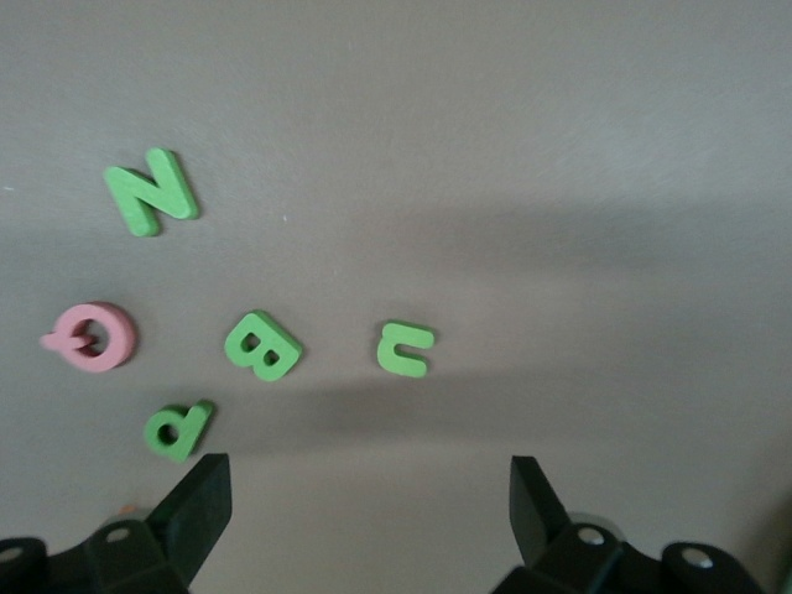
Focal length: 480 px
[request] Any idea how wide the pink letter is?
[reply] 0.035 m.
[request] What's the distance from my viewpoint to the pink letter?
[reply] 0.226 m.
